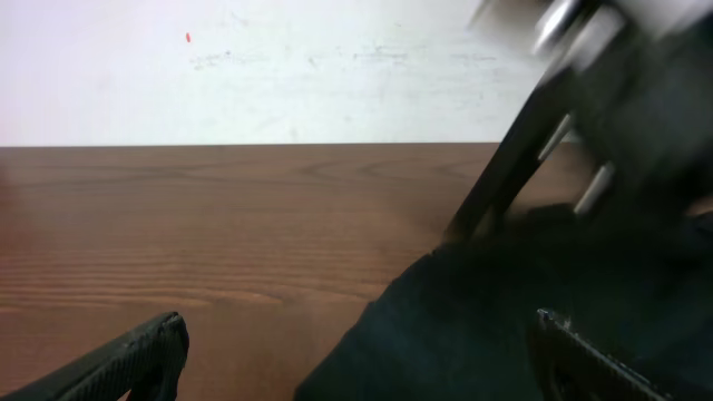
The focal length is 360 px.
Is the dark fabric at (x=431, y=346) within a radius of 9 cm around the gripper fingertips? Nope.
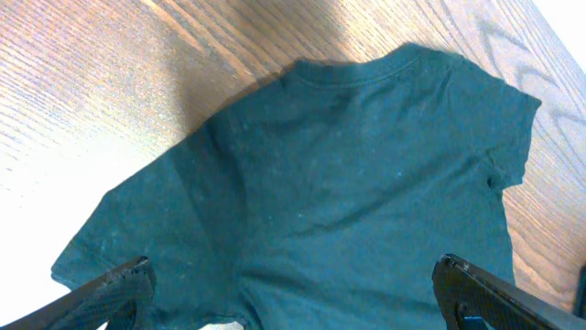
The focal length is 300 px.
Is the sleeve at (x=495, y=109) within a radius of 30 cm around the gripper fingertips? Nope.
